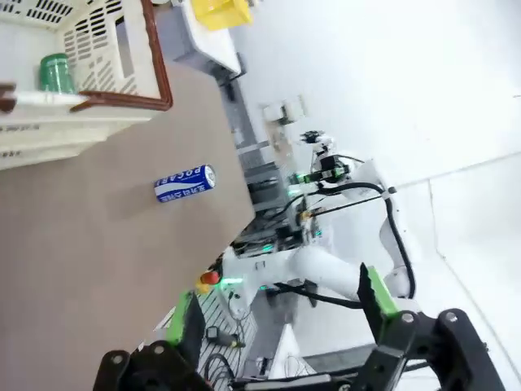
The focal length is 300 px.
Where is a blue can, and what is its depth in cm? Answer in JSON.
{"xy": [194, 181], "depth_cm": 57.8}
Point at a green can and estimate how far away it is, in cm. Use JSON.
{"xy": [54, 73], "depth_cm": 33.4}
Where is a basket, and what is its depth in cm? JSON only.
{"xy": [107, 38], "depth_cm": 34.9}
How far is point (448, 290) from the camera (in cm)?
265.4
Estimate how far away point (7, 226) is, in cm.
27.3
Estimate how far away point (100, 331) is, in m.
0.38
